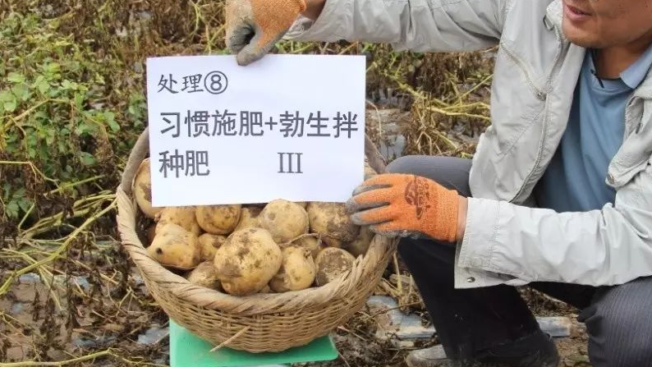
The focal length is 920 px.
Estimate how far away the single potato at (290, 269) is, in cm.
183.5
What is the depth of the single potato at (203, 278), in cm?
182.8
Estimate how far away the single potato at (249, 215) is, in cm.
196.6
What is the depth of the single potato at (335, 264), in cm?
188.3
